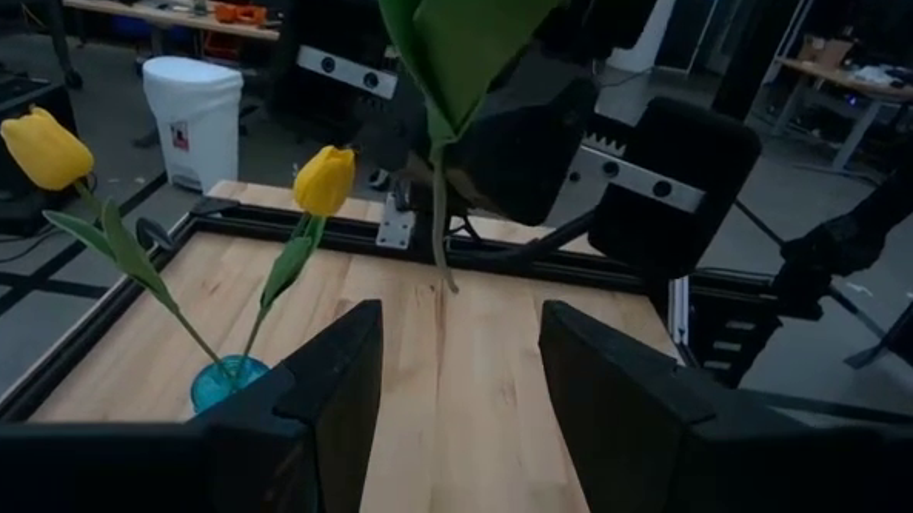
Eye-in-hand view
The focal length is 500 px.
what's the side-to-side gap from the fingers to the yellow tulip at column 56, row 160
I need it in mm. Use signs: + is right. -228
what's the side-to-side gap from the fingers to the leaf at column 73, row 225
I need it in mm. Use signs: + is right. -249
What's the depth of the leaf at column 73, row 225 in this frame, in mm? 336
